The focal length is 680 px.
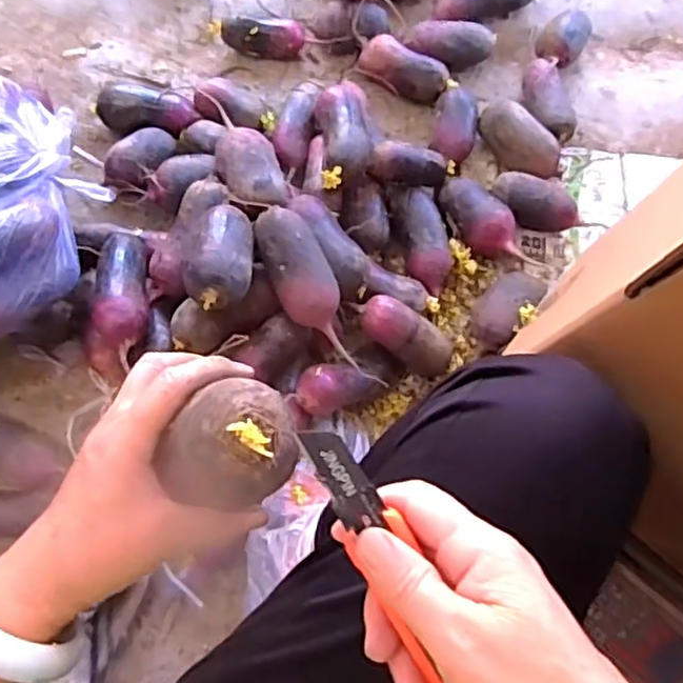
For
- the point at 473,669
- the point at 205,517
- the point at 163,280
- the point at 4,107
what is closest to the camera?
the point at 473,669

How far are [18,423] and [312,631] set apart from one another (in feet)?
1.56

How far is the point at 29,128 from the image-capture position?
0.66 metres

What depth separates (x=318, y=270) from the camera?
2.198ft

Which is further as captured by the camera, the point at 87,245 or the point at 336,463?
the point at 87,245

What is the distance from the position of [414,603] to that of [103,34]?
88.1 cm

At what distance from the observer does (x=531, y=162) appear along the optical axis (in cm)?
82.3

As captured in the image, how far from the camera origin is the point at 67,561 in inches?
12.41

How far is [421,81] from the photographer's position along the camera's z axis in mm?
865

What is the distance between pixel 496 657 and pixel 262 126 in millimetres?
699

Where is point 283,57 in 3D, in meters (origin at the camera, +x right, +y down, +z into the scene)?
(-0.079, -0.387, 0.895)

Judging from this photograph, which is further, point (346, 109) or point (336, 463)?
point (346, 109)

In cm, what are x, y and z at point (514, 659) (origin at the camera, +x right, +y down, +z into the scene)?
(5.9, 10.9, 25.4)

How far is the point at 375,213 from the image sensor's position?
798 mm

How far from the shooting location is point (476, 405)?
399 mm

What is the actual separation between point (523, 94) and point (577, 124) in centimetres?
7.9

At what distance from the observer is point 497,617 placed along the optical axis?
26.2 cm

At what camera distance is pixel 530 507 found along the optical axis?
1.252 feet

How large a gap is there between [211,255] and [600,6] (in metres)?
0.71

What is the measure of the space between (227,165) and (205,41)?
0.28 m

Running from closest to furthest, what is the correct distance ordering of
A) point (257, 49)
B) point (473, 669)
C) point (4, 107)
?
point (473, 669) → point (4, 107) → point (257, 49)

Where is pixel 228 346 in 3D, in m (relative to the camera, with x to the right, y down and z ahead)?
(-0.119, 0.004, 0.709)

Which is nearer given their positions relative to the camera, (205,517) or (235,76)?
(205,517)
